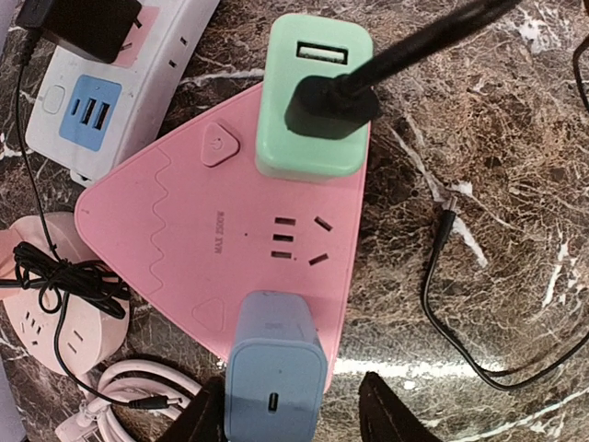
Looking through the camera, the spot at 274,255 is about 4.6 inches away.
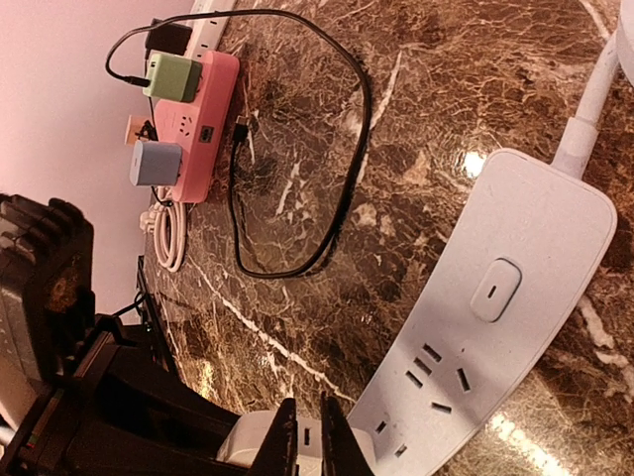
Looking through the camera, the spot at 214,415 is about 4.7 inches away.
